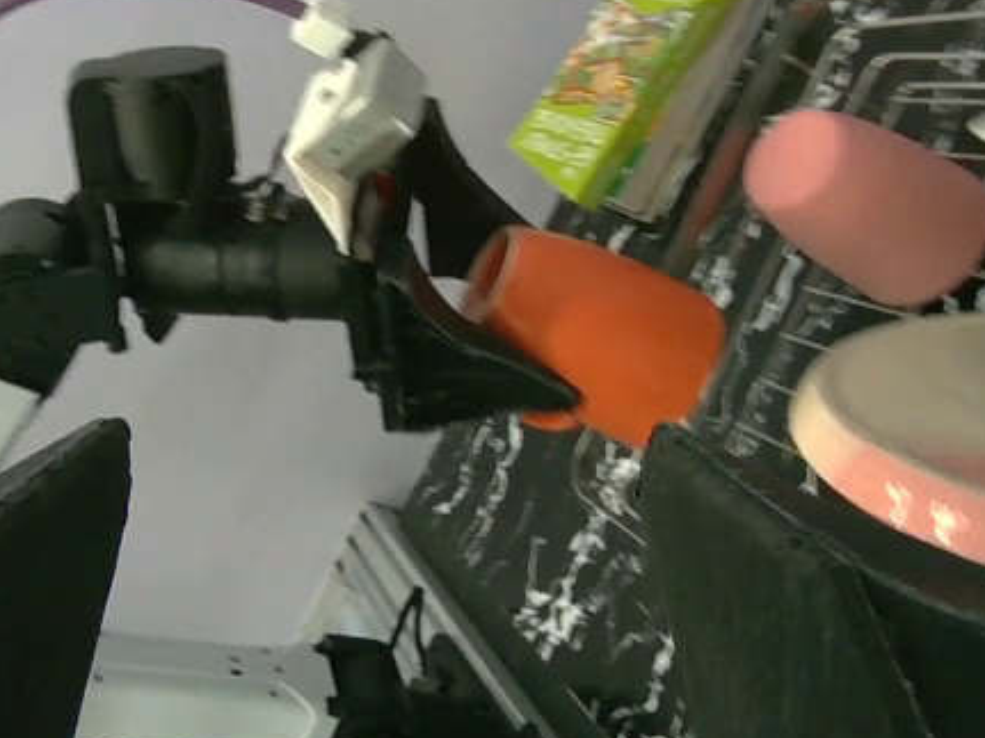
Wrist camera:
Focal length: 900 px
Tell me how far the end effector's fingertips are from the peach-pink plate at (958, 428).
8.8 inches.
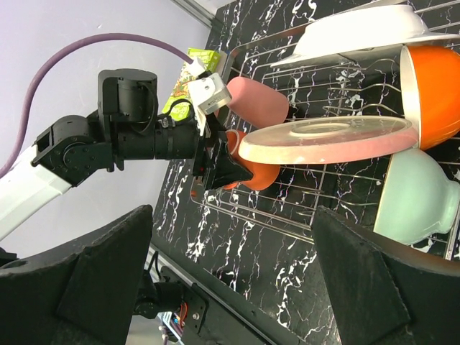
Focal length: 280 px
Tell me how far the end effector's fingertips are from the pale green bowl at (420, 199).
7.9 inches.
